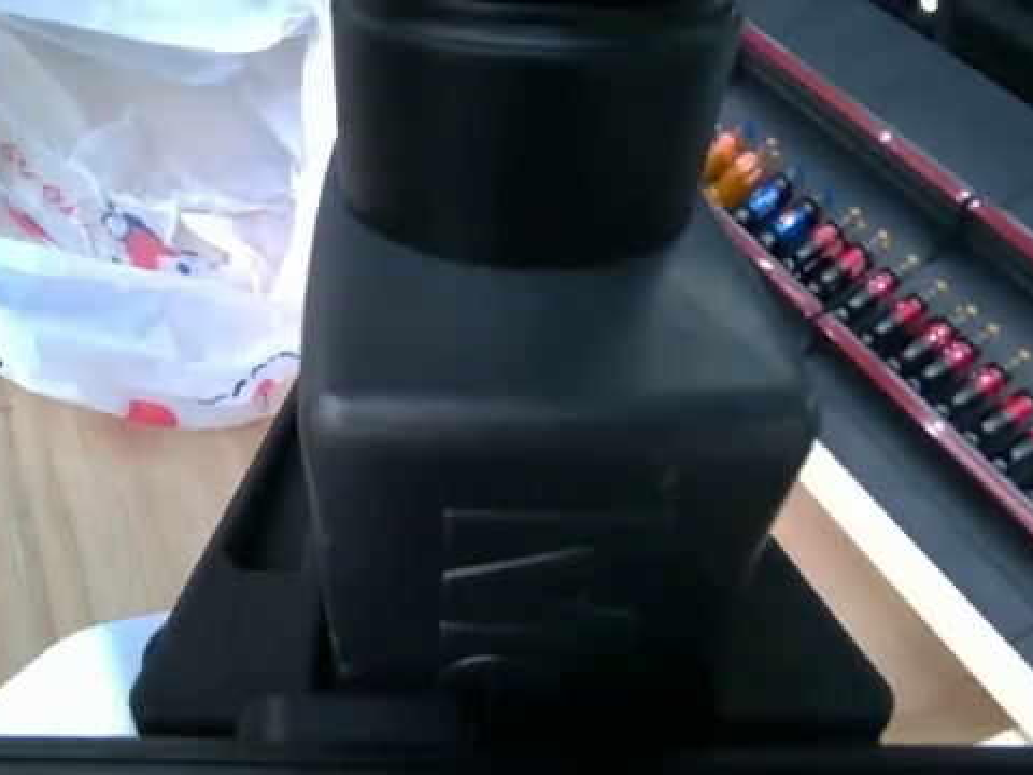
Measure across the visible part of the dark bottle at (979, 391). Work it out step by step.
Physical span ≈ 23.1 cm
Edge pixels: (949, 417), (1027, 353)
Span in pixels = √((1027 - 949)² + (417 - 353)²) = 101 px
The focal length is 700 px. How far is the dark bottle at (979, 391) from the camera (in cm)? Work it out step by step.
Depth = focal length × physical span / span in pixels = 700 × 23.1 / 101 = 160.1 cm
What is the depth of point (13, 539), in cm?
19.6
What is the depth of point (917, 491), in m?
1.705
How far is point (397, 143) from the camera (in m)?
0.057
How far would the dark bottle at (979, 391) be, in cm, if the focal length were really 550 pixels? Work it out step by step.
Depth = focal length × physical span / span in pixels = 550 × 23.1 / 101 = 125.8 cm
